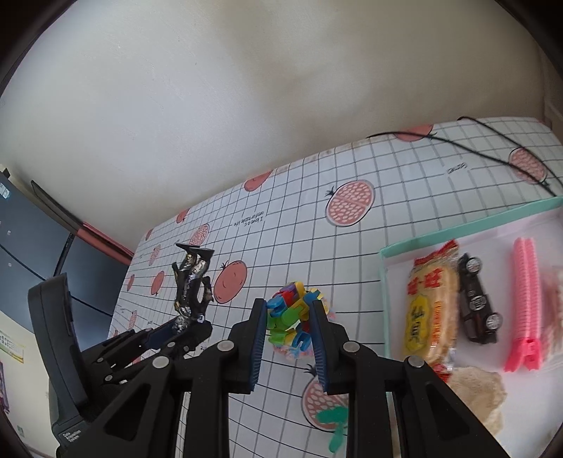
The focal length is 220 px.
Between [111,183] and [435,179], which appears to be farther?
[111,183]

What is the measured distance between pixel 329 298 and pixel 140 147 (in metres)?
0.624

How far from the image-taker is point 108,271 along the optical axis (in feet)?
3.963

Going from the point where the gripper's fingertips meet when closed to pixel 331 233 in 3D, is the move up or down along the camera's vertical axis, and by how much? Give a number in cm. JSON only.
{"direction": "up", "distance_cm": 5.3}

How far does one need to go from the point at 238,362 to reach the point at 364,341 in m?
0.135

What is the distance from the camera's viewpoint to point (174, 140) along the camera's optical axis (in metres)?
0.439

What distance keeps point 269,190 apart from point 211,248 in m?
0.148

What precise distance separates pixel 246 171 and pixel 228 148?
0.078 metres

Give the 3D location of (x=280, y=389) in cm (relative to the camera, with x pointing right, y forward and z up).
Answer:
(-0.5, 18.5, -14.1)

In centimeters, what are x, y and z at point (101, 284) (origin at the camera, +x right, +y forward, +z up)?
(-133.8, 112.9, -25.7)

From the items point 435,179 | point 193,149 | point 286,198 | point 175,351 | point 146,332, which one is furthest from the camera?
point 193,149

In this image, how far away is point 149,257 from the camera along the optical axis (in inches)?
23.55

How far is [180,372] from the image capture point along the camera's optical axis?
2.40 inches

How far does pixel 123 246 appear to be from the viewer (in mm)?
1359

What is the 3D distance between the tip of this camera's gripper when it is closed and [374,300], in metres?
0.095

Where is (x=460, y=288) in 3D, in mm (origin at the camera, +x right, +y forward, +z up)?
(125, 116, -29)

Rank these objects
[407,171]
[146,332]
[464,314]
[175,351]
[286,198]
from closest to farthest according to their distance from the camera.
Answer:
[464,314] → [175,351] → [146,332] → [407,171] → [286,198]

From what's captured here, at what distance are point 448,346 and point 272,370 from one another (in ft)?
0.556

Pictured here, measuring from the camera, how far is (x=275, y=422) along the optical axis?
0.167 metres

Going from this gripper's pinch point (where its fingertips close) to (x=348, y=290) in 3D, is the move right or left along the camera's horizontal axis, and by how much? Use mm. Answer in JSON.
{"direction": "right", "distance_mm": 59}

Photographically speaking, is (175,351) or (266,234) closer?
(175,351)

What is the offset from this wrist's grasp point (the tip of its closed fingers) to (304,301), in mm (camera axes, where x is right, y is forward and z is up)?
(10, 2, 4)

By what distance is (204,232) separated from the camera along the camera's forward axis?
0.430 metres

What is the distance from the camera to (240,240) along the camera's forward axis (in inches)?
13.35

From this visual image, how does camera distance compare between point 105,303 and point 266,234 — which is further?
point 105,303

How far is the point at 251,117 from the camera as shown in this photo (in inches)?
14.53

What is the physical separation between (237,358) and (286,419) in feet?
0.513
